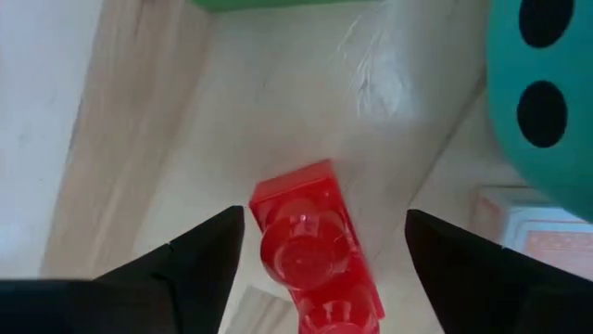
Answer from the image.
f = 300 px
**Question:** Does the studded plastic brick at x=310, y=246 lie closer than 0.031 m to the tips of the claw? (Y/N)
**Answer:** Y

